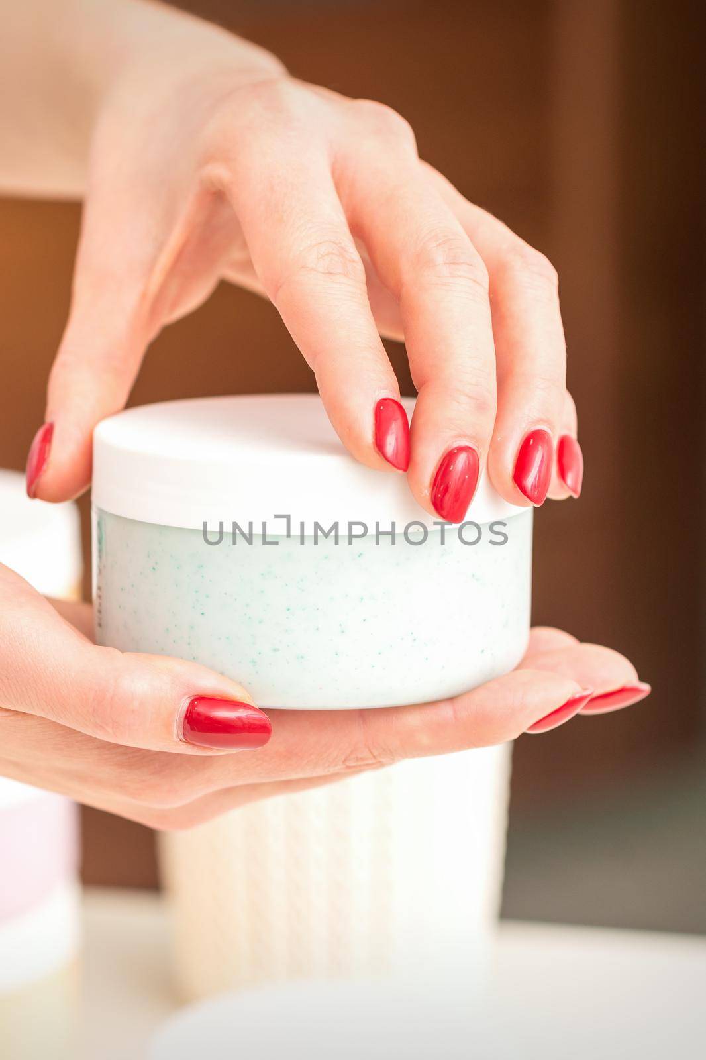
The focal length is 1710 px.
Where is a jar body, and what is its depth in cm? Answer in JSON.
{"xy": [322, 607], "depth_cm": 33.8}
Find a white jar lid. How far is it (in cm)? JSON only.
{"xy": [249, 468], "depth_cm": 33.6}
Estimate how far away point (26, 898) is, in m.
0.496
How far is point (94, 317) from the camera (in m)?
0.394
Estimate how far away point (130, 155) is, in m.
0.417
